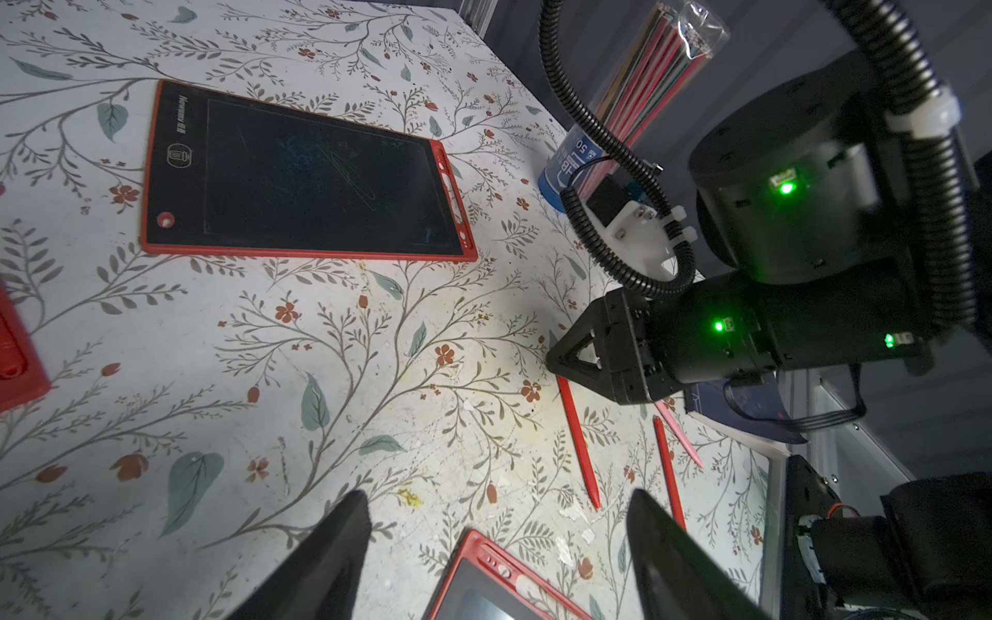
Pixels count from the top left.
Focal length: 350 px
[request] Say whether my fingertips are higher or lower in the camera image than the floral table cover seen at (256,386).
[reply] The fingertips are lower in the camera image.
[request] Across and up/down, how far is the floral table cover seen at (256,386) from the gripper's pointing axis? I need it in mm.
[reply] Move the gripper 133mm to the left and 36mm down.
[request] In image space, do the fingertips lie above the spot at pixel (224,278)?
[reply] No.
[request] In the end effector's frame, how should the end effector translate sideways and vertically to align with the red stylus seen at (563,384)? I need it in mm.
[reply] In the gripper frame, pointing the fingers straight at the red stylus seen at (563,384) calls for a shift of 57mm to the right and 97mm down.
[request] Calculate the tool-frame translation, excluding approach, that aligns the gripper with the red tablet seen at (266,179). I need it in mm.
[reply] Aligning the claw with the red tablet seen at (266,179) in the gripper's frame takes 166mm to the left and 53mm up.
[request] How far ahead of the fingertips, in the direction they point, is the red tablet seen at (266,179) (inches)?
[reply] 8.0in forward.
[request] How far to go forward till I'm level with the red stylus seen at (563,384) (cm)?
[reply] Around 17.3cm forward.
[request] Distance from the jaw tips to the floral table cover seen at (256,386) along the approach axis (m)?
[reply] About 0.093m.
